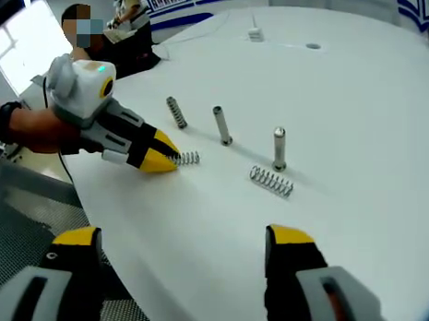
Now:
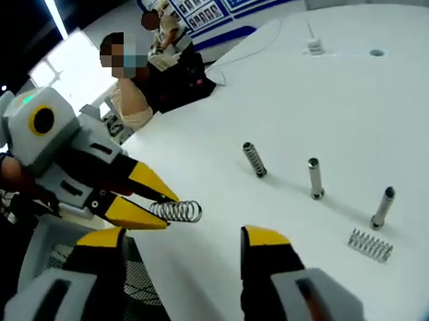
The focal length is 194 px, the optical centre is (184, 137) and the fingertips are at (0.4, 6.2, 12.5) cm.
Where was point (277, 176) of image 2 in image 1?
[194, 127]
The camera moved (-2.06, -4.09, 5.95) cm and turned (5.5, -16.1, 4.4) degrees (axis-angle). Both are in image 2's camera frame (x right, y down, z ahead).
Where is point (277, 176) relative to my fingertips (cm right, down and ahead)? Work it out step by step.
Match in image 1: (194, 127)
Lens distortion: too large to triangulate
Estimated depth: about 23.1 cm
Right of the camera: about 12.2 cm
Down from the camera: about 5.1 cm
From the fingertips = (right, down, depth) - fingertips = (12.2, 5.1, 23.1) - (0.4, 6.2, 12.5) = (11.8, -1.1, 10.6) cm
Would closing now pinch that exact spot? no
